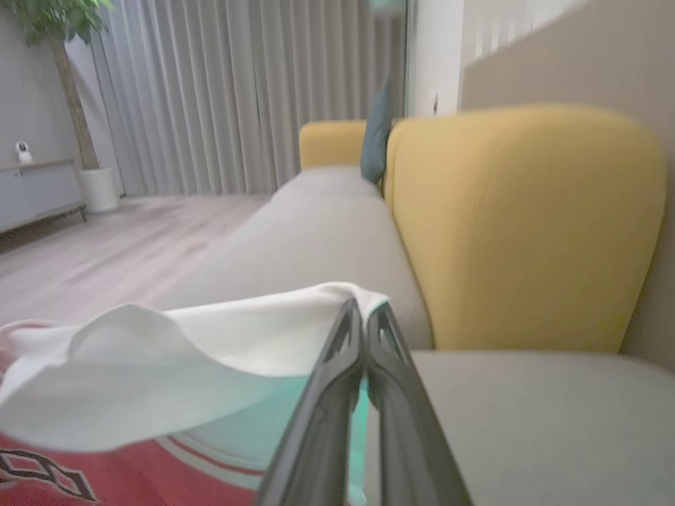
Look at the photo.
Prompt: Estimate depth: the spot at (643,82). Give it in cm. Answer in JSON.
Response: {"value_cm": 54.1}

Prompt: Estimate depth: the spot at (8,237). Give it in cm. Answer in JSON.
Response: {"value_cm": 254.5}

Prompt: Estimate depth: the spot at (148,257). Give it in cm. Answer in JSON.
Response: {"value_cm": 201.8}

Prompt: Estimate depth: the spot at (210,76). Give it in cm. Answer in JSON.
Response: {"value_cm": 353.9}

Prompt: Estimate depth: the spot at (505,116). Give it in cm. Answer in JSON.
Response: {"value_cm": 51.0}

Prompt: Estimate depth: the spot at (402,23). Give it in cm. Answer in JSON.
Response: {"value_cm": 329.3}

